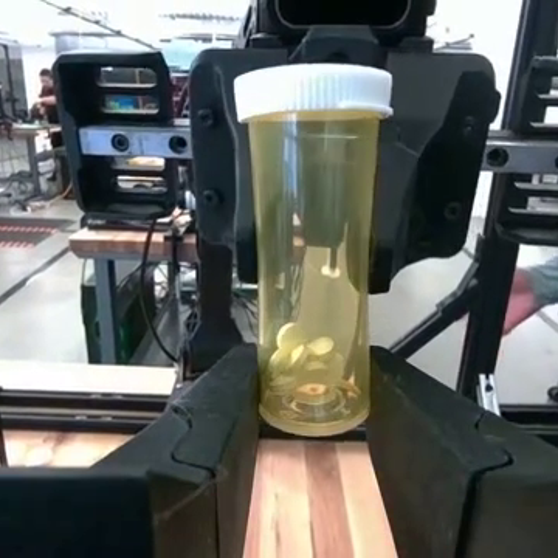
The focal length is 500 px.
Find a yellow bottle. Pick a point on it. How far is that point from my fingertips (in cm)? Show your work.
Where the fingertips would meet: at (319, 370), depth ≈ 11.0 cm
Yellow bottle: at (312, 107), depth ≈ 9.1 cm
Ahead = object depth − fingertip depth = 9.1 − 11.0 = -1.9 cm
Right of the fingertips ≈ -0.3 cm
Down from the fingertips ≈ -5.1 cm
Straight-line distance = √(ahead² + right² + down²) = √((-1.9)² + (-0.3)² + (-5.1)²) = 5.5 cm
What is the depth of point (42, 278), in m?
3.52
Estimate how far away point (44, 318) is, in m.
2.94
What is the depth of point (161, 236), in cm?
171.7
